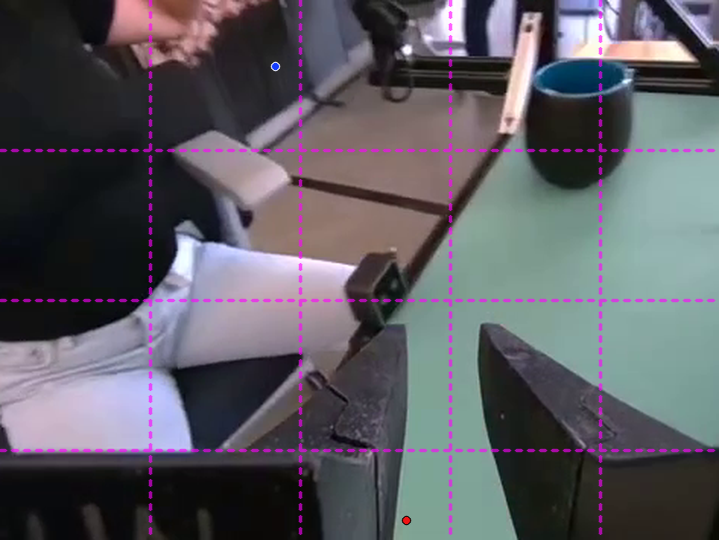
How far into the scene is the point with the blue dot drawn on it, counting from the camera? 94.4 inches
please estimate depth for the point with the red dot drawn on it 11.8 inches
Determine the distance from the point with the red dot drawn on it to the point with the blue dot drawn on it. 95.2 inches
